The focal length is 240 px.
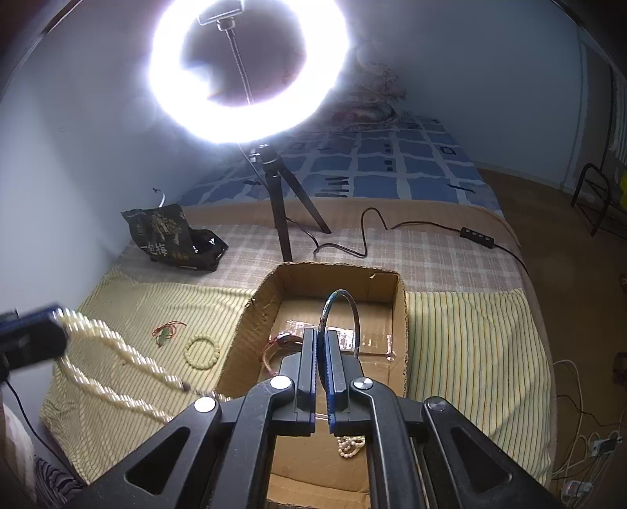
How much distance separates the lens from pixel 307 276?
319mm

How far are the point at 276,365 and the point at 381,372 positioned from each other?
0.127m

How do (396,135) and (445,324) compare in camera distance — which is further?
(396,135)

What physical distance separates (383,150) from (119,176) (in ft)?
2.856

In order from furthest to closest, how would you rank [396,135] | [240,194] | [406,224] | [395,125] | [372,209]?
[395,125], [396,135], [240,194], [372,209], [406,224]

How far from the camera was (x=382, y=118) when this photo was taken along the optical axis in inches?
33.37

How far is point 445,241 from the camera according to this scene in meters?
0.387

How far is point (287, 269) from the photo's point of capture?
317mm

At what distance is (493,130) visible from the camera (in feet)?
3.409

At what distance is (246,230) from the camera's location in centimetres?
49.9

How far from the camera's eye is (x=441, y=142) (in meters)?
0.788

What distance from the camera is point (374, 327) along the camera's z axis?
0.296 metres

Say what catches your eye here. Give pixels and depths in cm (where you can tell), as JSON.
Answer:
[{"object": "bangle", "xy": [339, 309]}, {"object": "small bead string", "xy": [350, 444]}, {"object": "striped cloth", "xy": [470, 352], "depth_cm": 24.6}, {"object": "bracelet", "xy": [280, 346]}, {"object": "pearl necklace", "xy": [123, 350]}, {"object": "box", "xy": [399, 313], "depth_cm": 26.2}]

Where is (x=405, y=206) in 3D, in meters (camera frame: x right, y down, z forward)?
(0.190, -0.138, 0.472)

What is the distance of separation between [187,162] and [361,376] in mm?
962

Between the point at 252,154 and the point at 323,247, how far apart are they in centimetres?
19.9

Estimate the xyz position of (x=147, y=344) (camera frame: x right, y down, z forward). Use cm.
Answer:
(-29.2, 12.6, 33.2)
